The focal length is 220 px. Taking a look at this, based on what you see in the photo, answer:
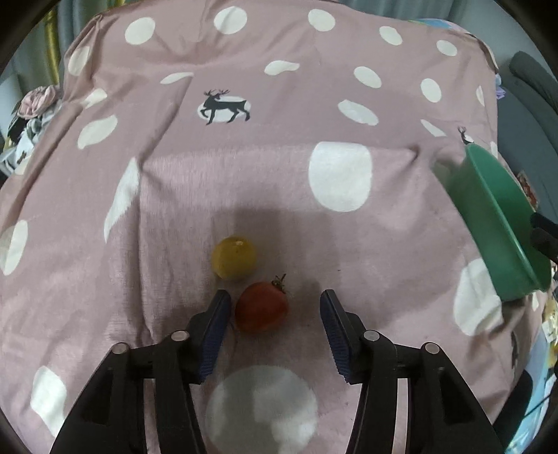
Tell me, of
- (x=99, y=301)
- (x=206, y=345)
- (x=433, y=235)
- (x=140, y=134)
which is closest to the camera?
(x=206, y=345)

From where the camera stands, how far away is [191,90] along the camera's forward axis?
25.1cm

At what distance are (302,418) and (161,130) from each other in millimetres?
273

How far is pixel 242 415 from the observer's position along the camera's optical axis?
0.09m

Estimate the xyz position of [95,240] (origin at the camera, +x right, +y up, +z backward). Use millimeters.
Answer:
(-148, -2, -128)

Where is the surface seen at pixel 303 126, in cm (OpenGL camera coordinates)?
(3.0, 13.1, -22.5)

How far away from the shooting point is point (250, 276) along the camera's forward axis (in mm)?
136

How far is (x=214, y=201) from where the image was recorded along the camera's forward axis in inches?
5.76

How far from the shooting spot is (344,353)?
0.07 m

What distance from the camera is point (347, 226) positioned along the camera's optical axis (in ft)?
0.54

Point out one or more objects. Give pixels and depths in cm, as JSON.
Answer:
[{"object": "yellow fruit", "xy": [234, 257], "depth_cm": 12.1}, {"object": "red tomato", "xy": [262, 306], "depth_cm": 10.7}, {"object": "pink spotted cloth", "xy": [243, 167], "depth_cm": 15.2}]

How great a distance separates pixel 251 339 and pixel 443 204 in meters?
0.21

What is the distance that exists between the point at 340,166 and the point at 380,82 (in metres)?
0.39

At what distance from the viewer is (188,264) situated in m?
0.13

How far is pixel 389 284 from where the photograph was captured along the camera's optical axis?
143 millimetres

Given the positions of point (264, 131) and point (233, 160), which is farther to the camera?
point (264, 131)

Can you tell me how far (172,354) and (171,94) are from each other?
33.6 centimetres

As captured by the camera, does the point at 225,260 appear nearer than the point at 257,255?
Yes
